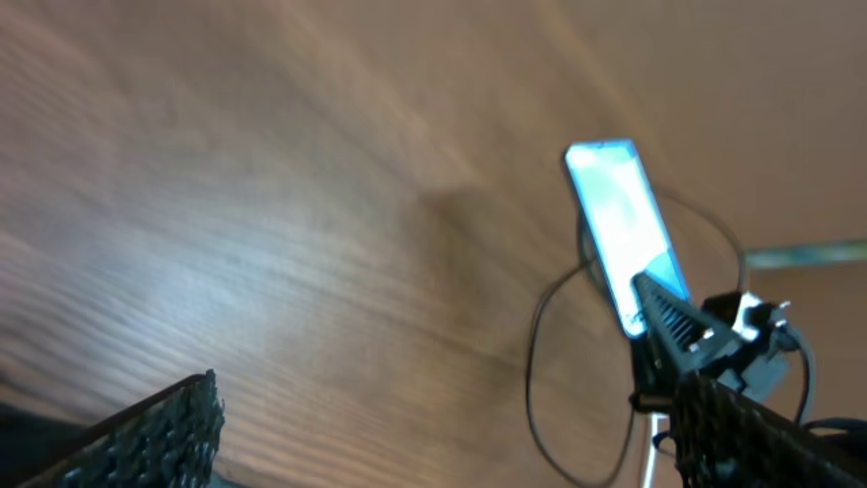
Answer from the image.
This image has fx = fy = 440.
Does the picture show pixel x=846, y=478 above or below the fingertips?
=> below
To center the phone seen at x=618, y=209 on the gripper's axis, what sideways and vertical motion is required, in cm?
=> 15 cm to the right, 6 cm down
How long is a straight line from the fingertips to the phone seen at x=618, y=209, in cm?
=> about 31 cm
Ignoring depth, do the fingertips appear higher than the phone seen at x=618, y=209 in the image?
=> no
